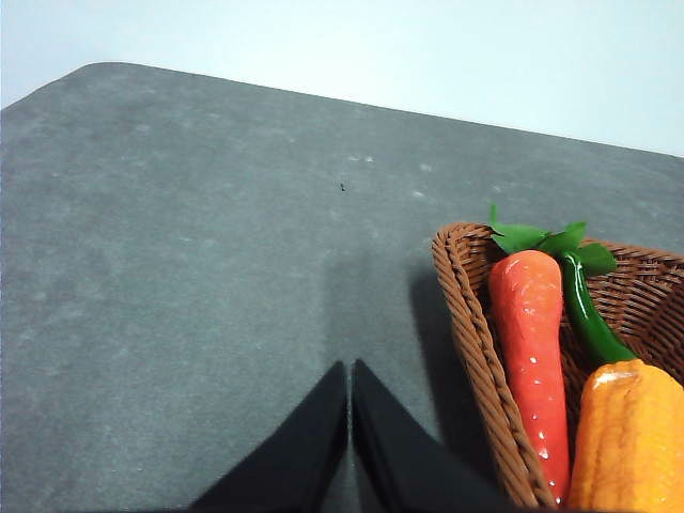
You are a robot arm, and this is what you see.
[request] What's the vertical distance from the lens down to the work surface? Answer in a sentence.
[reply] The camera is at 213 mm.
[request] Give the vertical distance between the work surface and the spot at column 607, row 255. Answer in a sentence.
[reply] It's 68 mm up.
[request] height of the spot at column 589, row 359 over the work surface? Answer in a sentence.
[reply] It's 26 mm up.
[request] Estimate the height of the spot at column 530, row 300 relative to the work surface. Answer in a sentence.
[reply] Its height is 62 mm.
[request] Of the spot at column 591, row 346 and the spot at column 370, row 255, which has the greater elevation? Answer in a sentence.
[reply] It's the spot at column 591, row 346.
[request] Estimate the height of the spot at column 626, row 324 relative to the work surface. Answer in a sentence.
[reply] Its height is 17 mm.
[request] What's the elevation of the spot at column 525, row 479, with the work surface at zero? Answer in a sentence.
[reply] Its height is 67 mm.
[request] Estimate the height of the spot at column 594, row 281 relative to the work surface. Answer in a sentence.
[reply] It's 43 mm up.
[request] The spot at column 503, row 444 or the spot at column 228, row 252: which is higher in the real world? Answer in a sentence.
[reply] The spot at column 503, row 444 is higher.
